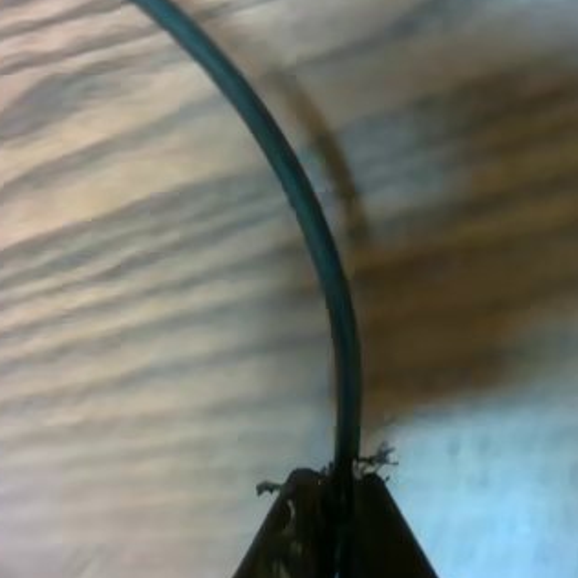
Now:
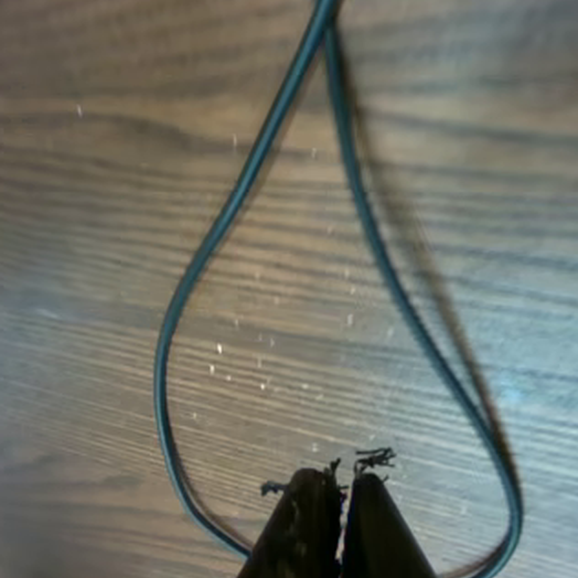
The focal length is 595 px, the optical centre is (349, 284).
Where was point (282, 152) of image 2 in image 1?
out of view
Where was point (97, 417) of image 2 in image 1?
out of view
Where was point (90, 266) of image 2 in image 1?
out of view
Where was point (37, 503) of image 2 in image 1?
out of view
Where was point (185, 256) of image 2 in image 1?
out of view
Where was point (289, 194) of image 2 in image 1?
out of view
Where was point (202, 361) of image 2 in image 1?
out of view
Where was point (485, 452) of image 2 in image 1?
out of view
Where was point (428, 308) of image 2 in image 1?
out of view
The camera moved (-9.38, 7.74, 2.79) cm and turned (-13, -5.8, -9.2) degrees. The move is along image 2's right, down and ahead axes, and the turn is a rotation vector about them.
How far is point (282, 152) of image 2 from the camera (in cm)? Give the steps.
Match in image 1: out of view, so can't triangulate
Depth ≈ 16.1 cm
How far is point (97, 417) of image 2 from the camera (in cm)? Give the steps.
Match in image 1: out of view, so can't triangulate
Depth ≈ 25.1 cm
